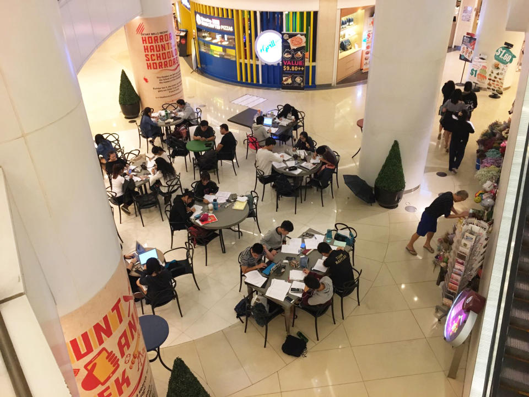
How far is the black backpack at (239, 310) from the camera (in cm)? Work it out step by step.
Edge pixels: (241, 299), (240, 320)
Real size ≈ 32.0 cm
Size in the image = √((241 - 240)² + (320 - 299)²) = 21 px
Focal length ≈ 450 px
Distance from the camera = focal length × real size / size in the image = 450 × 32.0 / 21 = 685.7 cm
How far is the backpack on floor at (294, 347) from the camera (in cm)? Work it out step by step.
Edge pixels: (283, 342), (306, 350)
Real size ≈ 33.6 cm
Size in the image = √((306 - 283)² + (350 - 342)²) = 24 px
Distance from the camera = focal length × real size / size in the image = 450 × 33.6 / 24 = 630.0 cm
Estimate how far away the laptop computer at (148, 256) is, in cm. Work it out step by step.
Edge pixels: (138, 260), (157, 253)
Real size ≈ 30.6 cm
Size in the image = √((157 - 138)² + (260 - 253)²) = 20 px
Distance from the camera = focal length × real size / size in the image = 450 × 30.6 / 20 = 688.5 cm
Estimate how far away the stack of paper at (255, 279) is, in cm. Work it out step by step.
Edge pixels: (245, 273), (262, 286)
Real size ≈ 30.0 cm
Size in the image = √((262 - 245)² + (286 - 273)²) = 21 px
Distance from the camera = focal length × real size / size in the image = 450 × 30.0 / 21 = 642.9 cm
